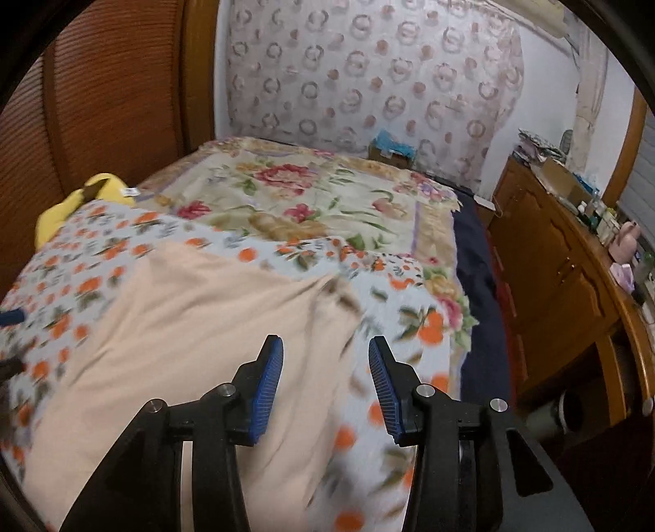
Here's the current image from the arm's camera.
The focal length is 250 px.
### How far away from the viewer does the surface at column 138, row 137 sit? A rough figure will do. Say it as you would aloud.
seventy-seven centimetres

### Estimate the camera's range to the surface at column 529, row 331. A rough figure will do. Say it as you would aloud.
ninety-five centimetres

### Camera distance of the surface at column 469, row 176? A rough figure will do. Say it as you would aloud.
one hundred sixty-four centimetres

### how much further is the surface at column 362, row 104 than the surface at column 516, row 348 from the cam
A rough figure will do. Say it as you would aloud.
fifty-one centimetres

### which is deeper the surface at column 540, row 339 or the surface at column 206, row 403
the surface at column 540, row 339

### Find the distance between the surface at column 138, row 137 and the surface at column 362, row 104. A rough figure will do. Say it as you would aloud.
one hundred forty-nine centimetres

